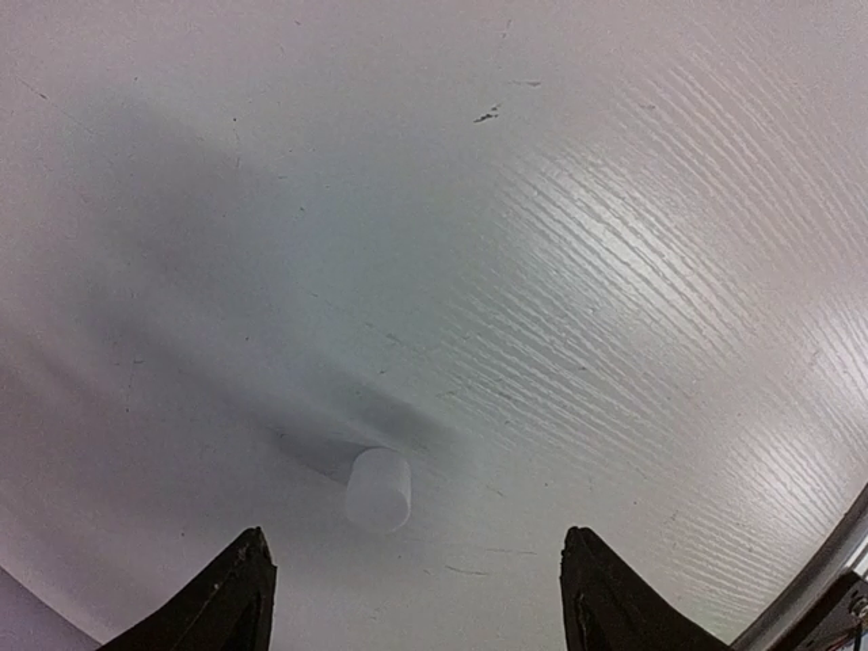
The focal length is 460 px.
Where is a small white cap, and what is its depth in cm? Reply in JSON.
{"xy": [377, 488], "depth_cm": 13.1}
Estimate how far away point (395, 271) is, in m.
0.135
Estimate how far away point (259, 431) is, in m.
0.146
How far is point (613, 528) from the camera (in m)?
0.156
